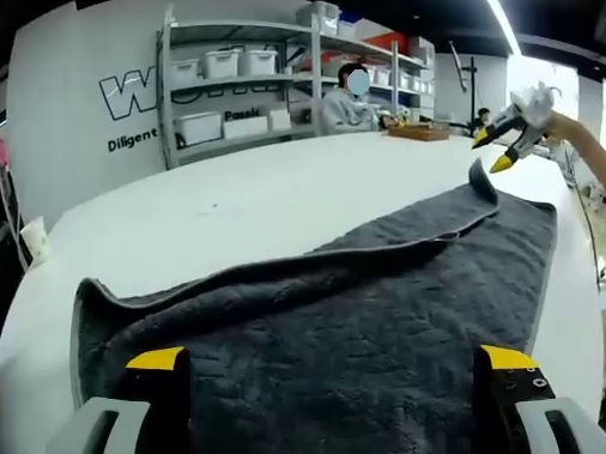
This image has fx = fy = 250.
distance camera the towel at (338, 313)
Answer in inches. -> 7.7 inches
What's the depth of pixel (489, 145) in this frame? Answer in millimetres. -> 1206 millimetres
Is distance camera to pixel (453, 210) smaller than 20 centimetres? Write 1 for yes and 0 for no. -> 0
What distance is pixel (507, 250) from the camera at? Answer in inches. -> 9.4 inches
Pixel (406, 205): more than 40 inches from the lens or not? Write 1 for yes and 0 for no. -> 0
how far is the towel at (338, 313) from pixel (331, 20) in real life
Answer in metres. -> 3.182 metres
